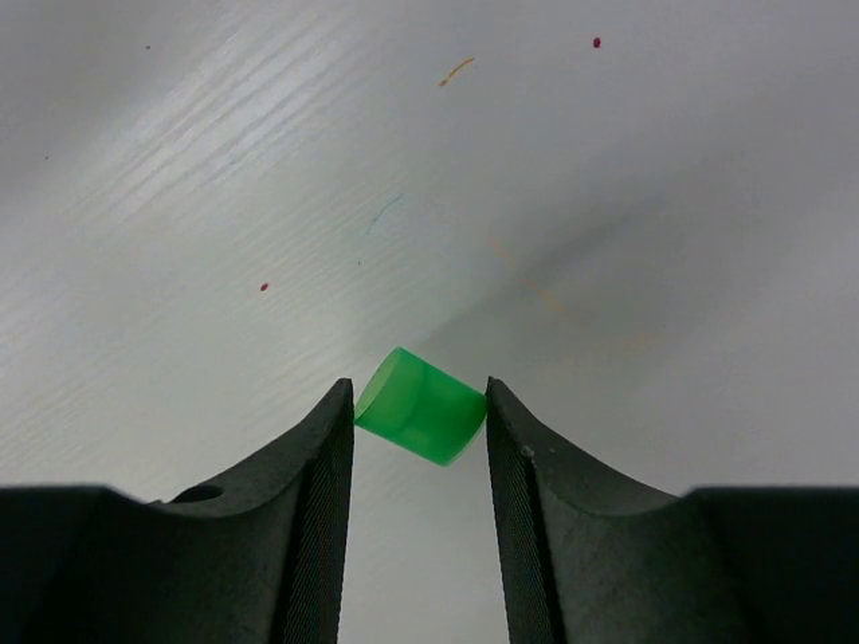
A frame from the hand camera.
| gripper tip distance to the green cap (m) | 0.003 |
